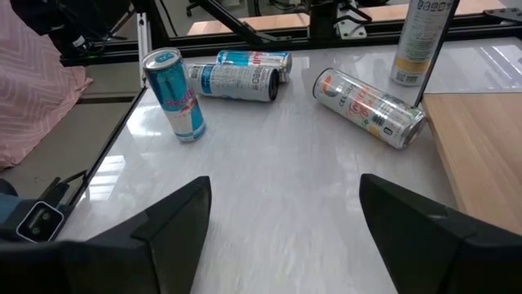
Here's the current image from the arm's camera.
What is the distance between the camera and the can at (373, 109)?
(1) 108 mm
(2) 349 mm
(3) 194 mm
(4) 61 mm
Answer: (2)
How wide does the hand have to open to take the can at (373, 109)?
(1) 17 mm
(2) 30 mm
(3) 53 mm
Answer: (3)
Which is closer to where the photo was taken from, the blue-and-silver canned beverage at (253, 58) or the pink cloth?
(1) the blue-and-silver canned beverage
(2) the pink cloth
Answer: (1)
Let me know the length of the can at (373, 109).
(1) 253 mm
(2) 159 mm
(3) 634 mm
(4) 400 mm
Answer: (2)
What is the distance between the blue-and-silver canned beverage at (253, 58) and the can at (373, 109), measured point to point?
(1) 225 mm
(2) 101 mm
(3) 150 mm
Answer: (1)
